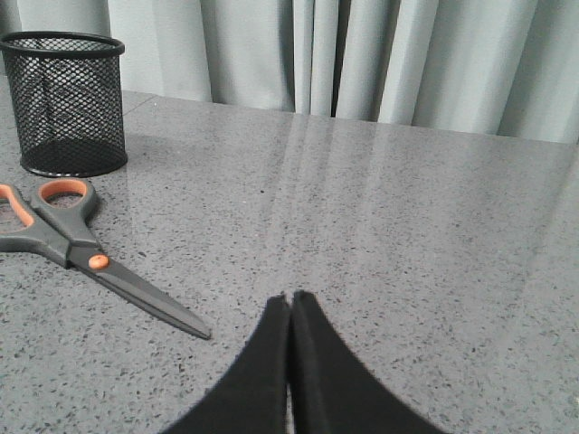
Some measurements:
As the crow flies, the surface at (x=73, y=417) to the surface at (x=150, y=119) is 39.4 cm.
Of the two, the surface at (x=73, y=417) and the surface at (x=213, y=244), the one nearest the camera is the surface at (x=73, y=417).
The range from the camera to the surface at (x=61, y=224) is 27.3 cm.
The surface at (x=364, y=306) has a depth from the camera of 24.7 cm.
